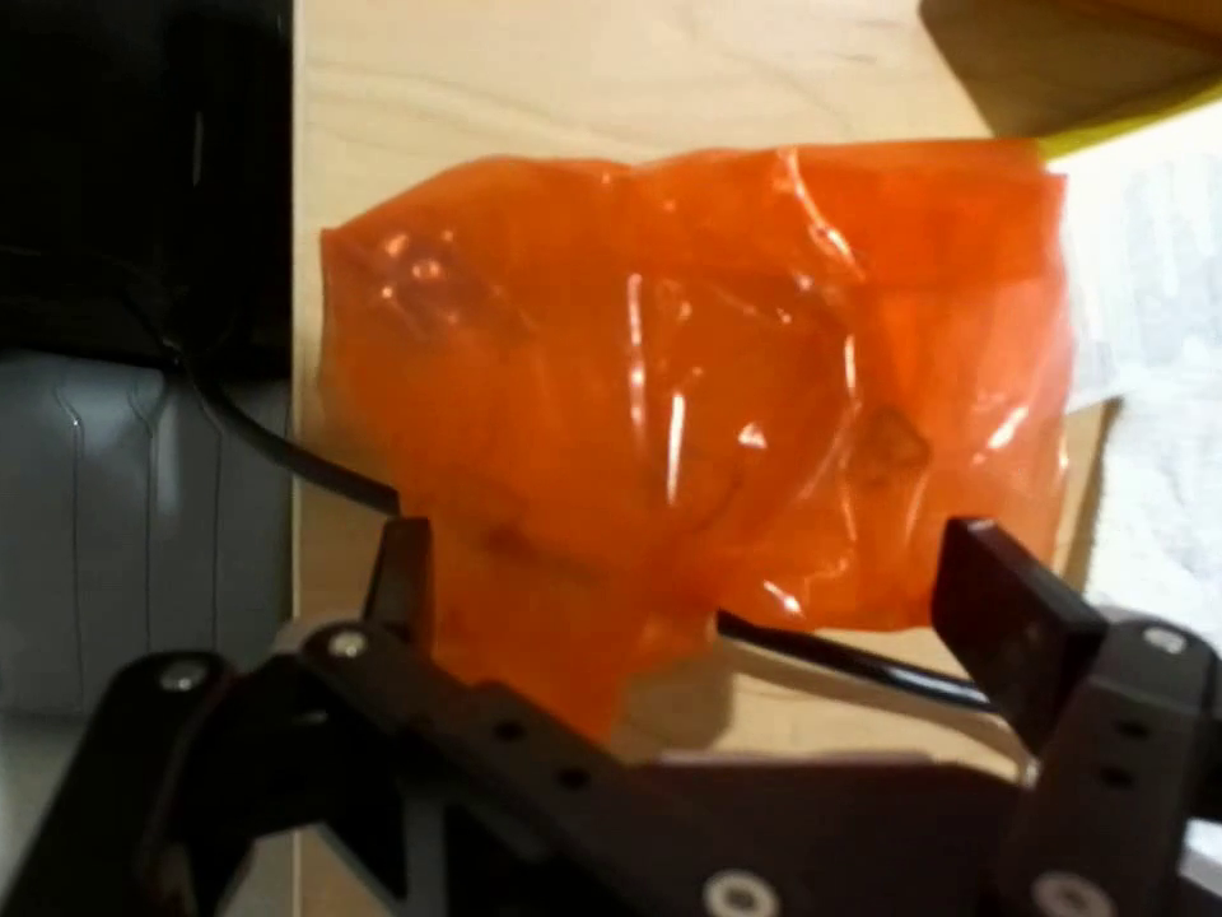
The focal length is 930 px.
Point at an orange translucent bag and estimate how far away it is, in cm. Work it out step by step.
Pixel: (698, 364)
Edges: (381, 453), (1060, 426)
Size in pixels = sqrt((1060 - 381)^2 + (453 - 426)^2) = 680 px
True size ≈ 13.3 cm
Distance = focal length * true size / size in pixels = 930 * 13.3 / 680 = 18.2 cm
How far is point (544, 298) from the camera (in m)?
0.18
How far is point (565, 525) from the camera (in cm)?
18.2
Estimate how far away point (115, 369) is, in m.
0.77
